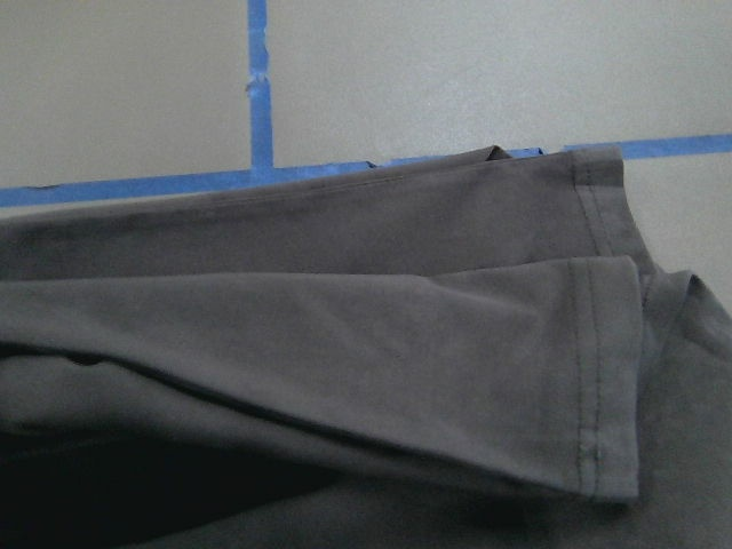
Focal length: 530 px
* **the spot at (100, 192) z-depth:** 23 centimeters
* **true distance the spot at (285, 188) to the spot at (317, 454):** 11 centimeters
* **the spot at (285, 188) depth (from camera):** 23 centimeters
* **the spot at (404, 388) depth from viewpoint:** 18 centimeters
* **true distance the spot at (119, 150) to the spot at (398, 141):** 13 centimeters
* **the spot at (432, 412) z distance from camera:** 18 centimeters
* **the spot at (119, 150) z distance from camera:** 24 centimeters
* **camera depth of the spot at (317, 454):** 17 centimeters
